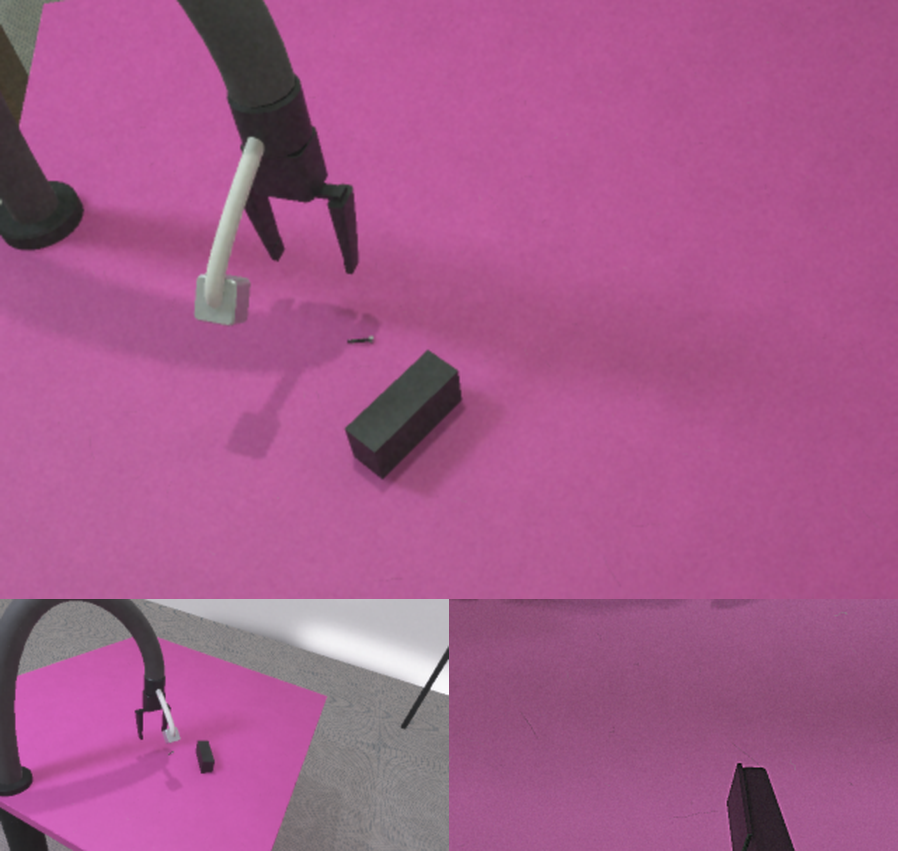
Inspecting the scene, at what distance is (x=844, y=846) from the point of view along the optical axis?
288 millimetres

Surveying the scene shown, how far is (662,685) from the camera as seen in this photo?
0.197 metres

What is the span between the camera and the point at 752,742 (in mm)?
223

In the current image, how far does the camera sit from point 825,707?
0.208m

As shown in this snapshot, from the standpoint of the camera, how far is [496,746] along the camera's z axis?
221mm

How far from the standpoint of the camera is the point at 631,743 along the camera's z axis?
0.222 meters

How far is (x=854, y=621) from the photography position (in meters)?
0.178
